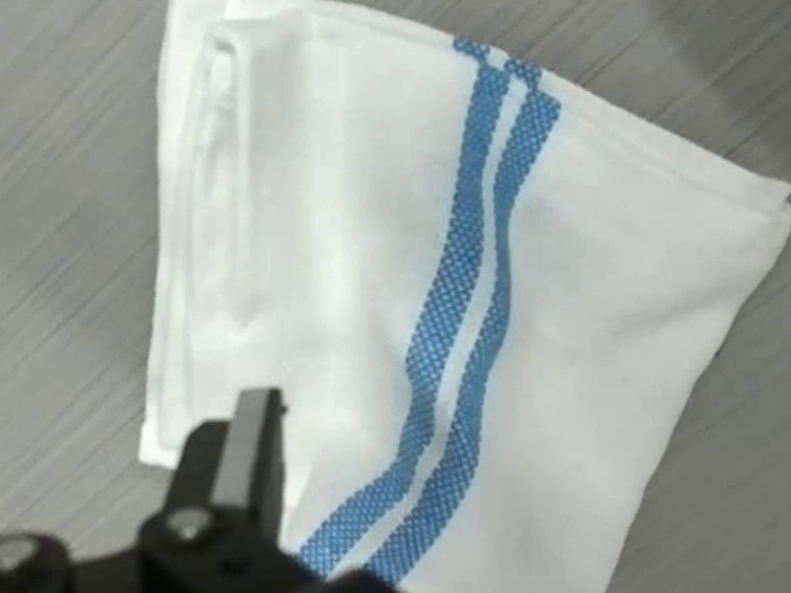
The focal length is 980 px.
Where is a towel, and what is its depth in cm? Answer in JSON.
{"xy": [376, 271], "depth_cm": 24.4}
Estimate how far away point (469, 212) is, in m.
0.237
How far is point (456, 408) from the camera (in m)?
0.246
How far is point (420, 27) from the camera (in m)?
0.232
